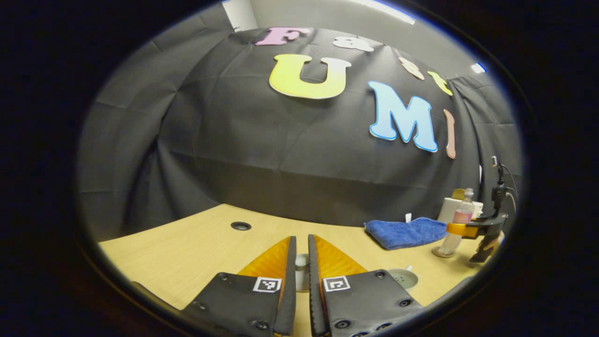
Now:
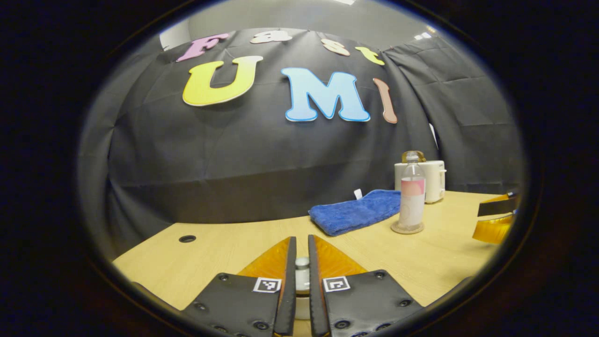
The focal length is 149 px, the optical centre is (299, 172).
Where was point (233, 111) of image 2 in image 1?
[320, 110]
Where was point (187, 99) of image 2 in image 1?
[275, 85]
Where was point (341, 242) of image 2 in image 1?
[394, 256]
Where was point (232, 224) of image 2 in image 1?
[287, 219]
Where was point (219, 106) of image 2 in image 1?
[308, 102]
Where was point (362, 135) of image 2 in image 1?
[427, 165]
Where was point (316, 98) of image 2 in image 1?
[397, 119]
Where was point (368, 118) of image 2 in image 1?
[435, 149]
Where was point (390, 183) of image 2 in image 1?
[434, 214]
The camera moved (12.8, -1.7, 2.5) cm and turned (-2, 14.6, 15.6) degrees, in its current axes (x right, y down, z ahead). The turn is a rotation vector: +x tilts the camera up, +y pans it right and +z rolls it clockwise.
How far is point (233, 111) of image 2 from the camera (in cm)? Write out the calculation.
Same point in image 1: (320, 110)
Lens distortion: too large to triangulate
Estimated depth ~ 47.0 cm
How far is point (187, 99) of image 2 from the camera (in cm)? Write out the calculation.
Same point in image 1: (275, 85)
Lens distortion: too large to triangulate
Estimated depth ~ 40.6 cm
